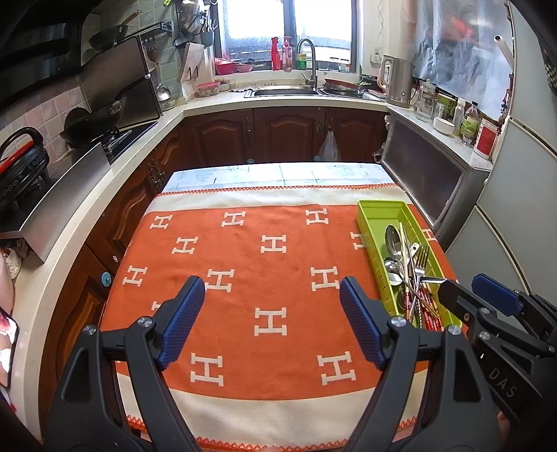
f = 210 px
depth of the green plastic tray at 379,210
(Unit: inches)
16.6 inches.

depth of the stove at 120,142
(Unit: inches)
25.2 inches.

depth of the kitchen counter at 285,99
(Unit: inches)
35.8 inches.

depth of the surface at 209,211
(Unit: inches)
18.5 inches.

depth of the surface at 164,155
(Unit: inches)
30.2 inches.

